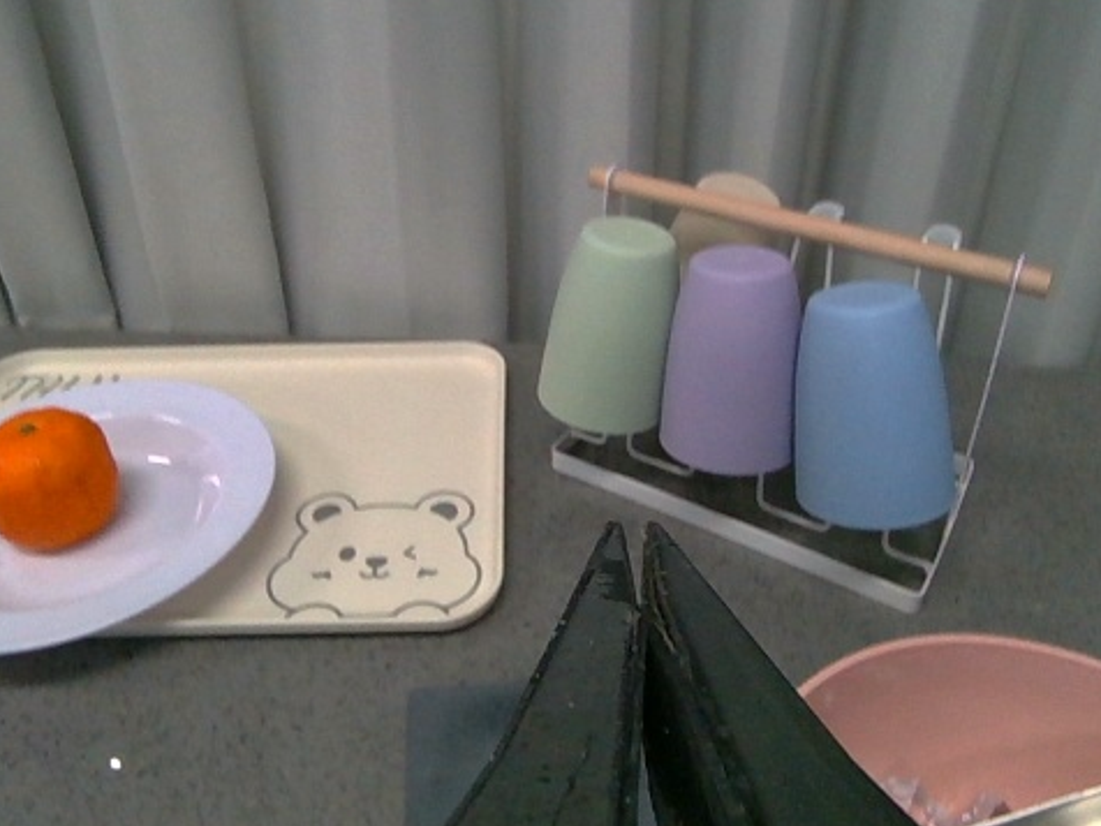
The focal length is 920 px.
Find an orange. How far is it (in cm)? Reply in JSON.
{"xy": [47, 477], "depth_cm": 48.3}
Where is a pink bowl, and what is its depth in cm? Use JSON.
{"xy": [1018, 720], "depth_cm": 33.9}
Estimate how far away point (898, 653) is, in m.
0.328
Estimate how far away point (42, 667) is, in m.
0.453
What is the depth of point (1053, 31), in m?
0.620
